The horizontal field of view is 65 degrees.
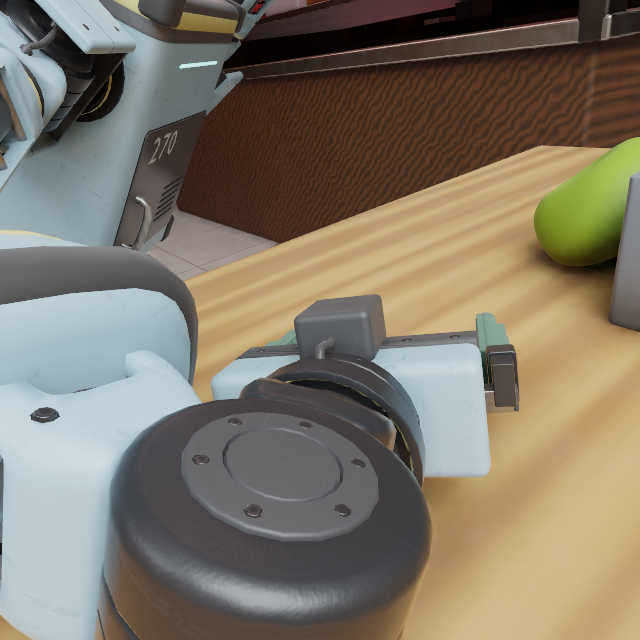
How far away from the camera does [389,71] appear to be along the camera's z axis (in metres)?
1.93

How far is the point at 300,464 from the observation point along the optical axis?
0.349ft

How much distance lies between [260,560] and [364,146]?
227.1cm

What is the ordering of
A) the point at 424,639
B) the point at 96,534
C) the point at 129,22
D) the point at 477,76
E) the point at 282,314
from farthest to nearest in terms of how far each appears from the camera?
the point at 477,76
the point at 129,22
the point at 282,314
the point at 424,639
the point at 96,534

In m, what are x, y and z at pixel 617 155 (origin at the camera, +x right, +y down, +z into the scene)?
(0.224, -0.124, 0.375)

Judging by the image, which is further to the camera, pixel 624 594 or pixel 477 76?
pixel 477 76

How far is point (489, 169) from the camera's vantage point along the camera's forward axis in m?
0.76

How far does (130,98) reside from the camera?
61.3cm

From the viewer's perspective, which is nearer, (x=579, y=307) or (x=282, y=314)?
(x=579, y=307)

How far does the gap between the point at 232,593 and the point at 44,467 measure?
0.06 metres

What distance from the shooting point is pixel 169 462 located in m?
0.10

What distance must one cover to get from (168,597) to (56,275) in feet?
0.30

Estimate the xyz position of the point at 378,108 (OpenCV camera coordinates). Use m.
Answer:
(0.240, -0.868, 2.049)

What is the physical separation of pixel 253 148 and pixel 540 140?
1.77 meters

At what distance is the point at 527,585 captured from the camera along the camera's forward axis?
0.19 meters

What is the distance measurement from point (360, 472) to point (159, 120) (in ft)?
2.28

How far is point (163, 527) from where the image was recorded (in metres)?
0.09

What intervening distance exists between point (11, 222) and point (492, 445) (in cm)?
72.3

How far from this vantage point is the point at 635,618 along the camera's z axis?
6.88 inches

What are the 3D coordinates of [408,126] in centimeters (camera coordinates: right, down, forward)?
(34.8, -76.2, 196.4)

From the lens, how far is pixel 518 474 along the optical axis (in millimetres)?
237

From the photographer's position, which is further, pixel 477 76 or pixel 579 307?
pixel 477 76

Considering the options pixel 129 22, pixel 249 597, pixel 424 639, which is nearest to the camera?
pixel 249 597
